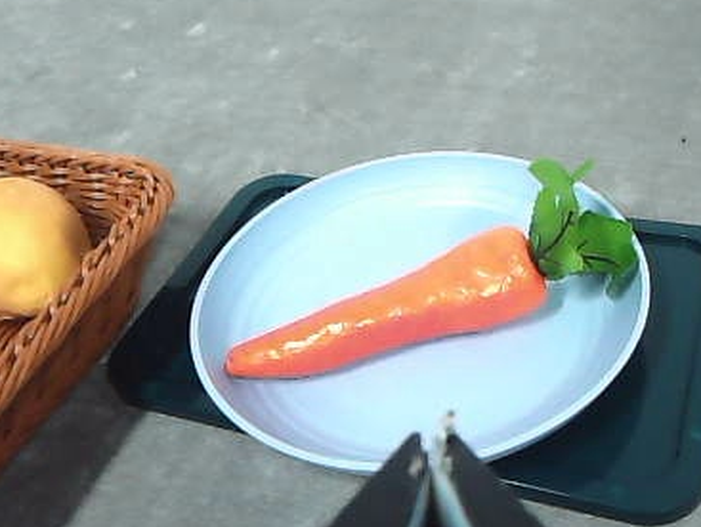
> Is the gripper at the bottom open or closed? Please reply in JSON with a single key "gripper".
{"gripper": "closed"}
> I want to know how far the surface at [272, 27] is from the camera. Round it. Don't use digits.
Sixty-four centimetres.
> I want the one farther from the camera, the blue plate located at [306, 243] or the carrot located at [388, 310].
The blue plate.
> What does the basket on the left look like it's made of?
Brown woven wicker or rattan-like strands
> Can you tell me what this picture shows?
An orange carrot with green leaves lies on a pale blue plate over a dark green tray, next to a brown woven basket holding a yellow fruit-like object, with the tips of a gripper at the bottom edge.
